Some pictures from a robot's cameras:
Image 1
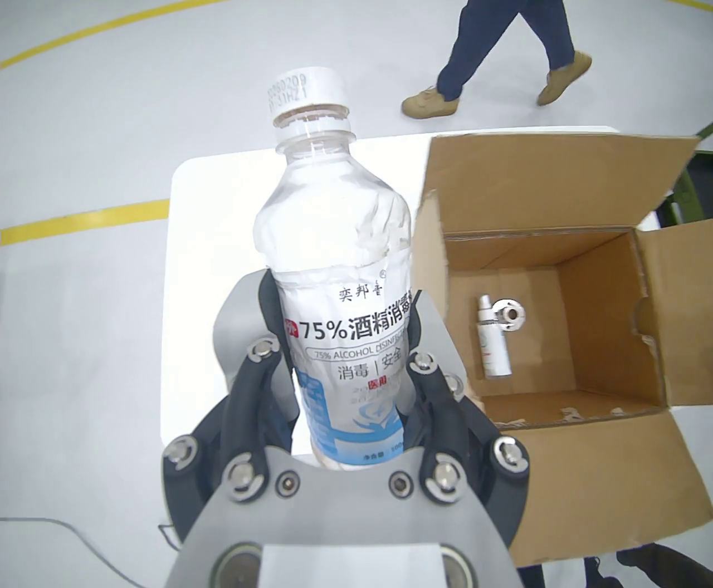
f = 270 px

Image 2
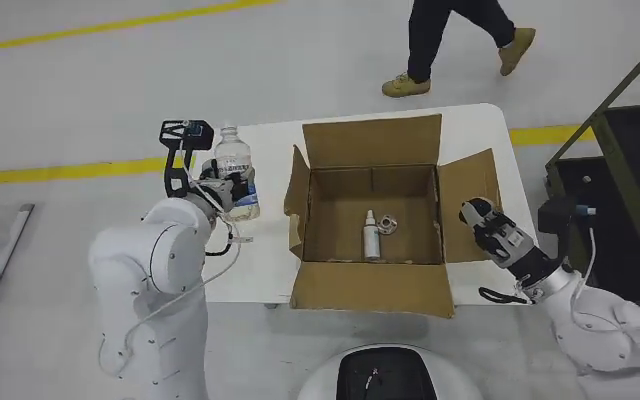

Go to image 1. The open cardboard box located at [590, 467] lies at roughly 24 cm from the camera.
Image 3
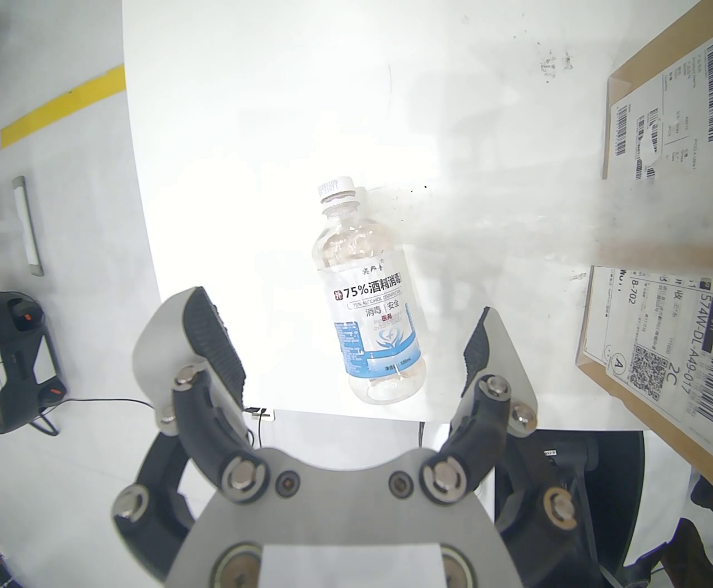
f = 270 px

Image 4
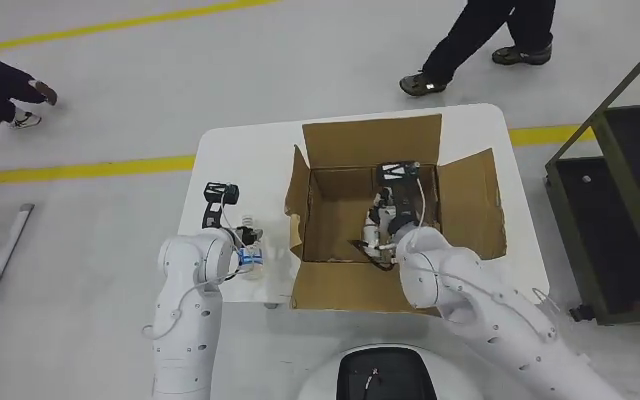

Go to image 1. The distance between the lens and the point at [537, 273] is 47 cm.
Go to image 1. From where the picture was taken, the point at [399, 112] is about 126 cm away.
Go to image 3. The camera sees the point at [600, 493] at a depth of 55 cm.
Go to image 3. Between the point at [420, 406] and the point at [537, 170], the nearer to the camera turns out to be the point at [537, 170].
